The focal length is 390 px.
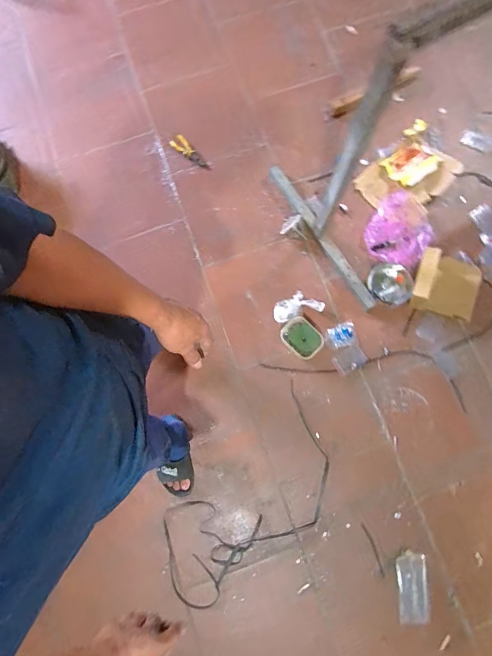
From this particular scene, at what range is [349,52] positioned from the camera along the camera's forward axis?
4.995ft

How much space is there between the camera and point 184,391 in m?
1.304

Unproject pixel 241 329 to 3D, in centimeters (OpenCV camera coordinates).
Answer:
(-1.5, 0.5, 138.7)

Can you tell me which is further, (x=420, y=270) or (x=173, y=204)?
(x=173, y=204)

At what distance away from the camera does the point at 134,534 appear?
1.257 meters

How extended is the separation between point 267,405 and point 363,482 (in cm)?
39.6

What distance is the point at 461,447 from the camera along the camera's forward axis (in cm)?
137.6

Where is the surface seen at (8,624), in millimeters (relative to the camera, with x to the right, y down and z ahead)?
(-163, 204, 267)

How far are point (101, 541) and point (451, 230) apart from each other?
1.640 meters

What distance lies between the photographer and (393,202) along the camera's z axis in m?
1.419

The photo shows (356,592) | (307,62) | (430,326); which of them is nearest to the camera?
(356,592)

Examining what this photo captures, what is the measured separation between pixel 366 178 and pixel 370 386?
0.781 metres

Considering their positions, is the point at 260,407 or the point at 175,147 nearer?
the point at 260,407

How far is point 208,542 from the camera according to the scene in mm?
1262

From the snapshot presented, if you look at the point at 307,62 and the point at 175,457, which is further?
the point at 307,62

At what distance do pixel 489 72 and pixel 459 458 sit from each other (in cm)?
155.6

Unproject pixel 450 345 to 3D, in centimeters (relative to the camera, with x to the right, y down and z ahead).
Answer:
(70.5, 6.1, 134.4)

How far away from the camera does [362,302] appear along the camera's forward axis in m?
1.376

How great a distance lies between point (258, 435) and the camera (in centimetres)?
131.0

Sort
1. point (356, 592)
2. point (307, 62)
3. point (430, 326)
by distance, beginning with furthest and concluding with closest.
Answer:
point (307, 62) → point (430, 326) → point (356, 592)

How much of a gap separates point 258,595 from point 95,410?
3.902 feet

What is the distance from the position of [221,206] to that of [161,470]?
958 millimetres

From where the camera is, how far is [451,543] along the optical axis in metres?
1.328
